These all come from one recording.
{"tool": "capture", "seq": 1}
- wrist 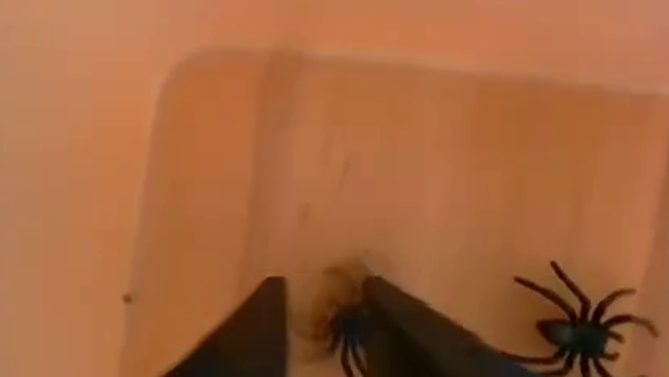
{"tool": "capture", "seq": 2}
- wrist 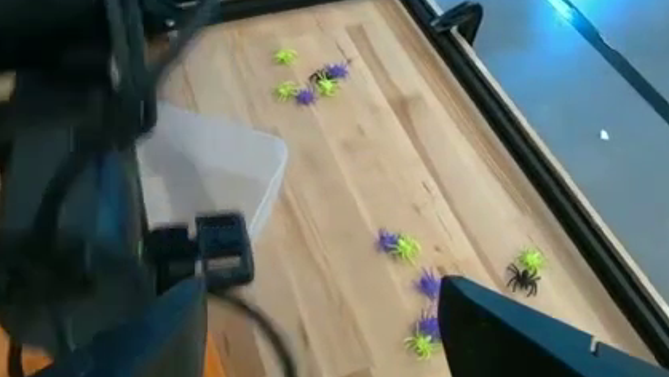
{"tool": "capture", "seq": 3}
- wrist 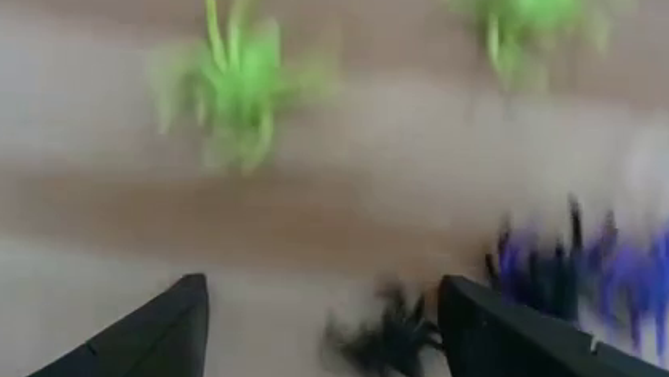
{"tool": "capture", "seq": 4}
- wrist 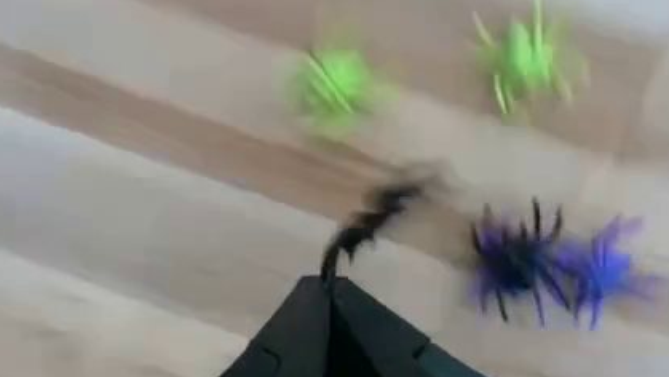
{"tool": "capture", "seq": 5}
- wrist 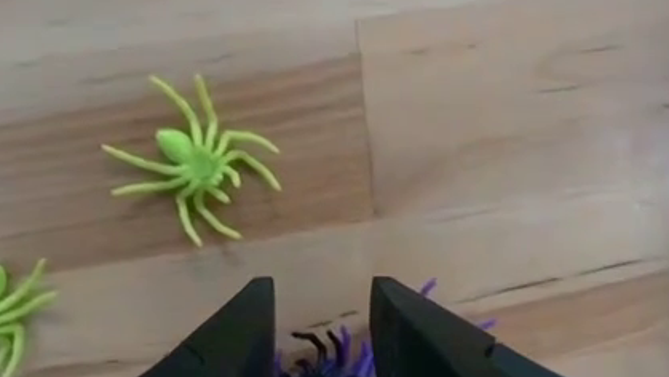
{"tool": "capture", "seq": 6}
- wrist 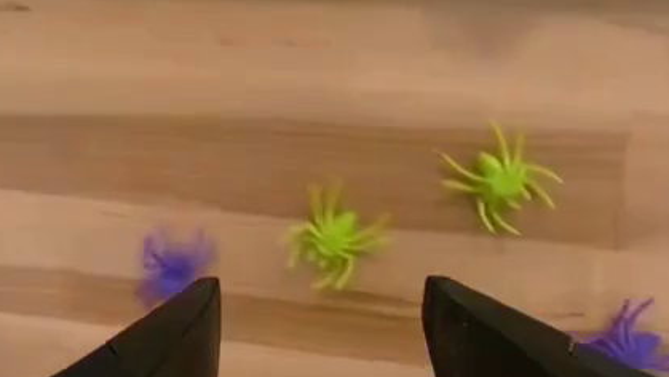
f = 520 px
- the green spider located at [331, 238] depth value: 170mm
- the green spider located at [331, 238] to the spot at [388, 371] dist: 47mm
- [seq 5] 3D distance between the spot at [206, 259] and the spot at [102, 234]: 23mm
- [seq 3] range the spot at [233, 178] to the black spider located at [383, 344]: 49mm
